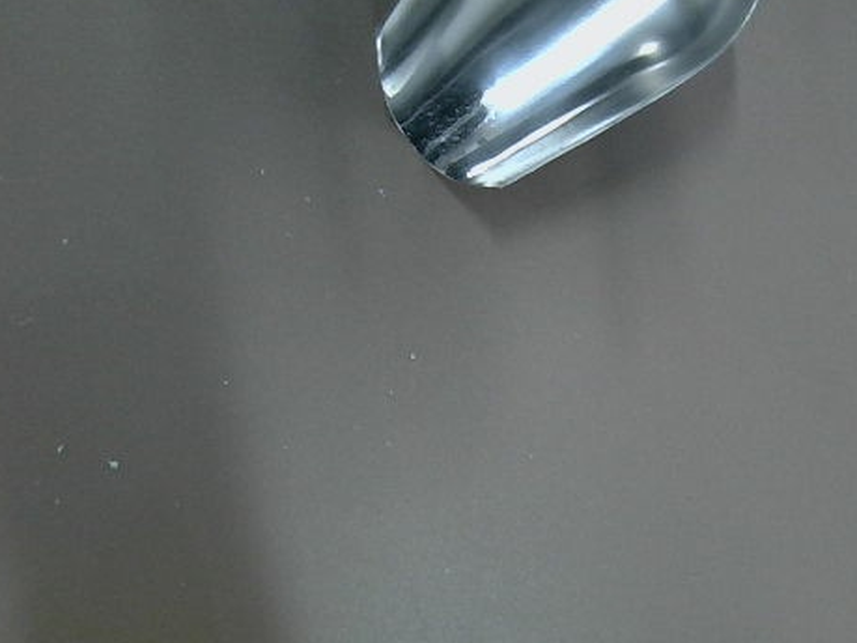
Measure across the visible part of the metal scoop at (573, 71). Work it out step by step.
Real size ≈ 11.3 cm
Edge pixels: (378, 71), (697, 71)
Size in pixels = 697 − 378 = 319 px
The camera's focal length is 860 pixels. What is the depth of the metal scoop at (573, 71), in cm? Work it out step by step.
Distance = focal length × real size / size in pixels = 860 × 11.3 / 319 = 30.5 cm
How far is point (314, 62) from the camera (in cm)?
31.5
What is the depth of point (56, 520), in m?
0.321
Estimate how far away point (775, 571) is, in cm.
36.3
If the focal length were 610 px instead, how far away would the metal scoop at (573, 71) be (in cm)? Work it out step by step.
Distance = focal length × real size / size in pixels = 610 × 11.3 / 319 = 21.6 cm
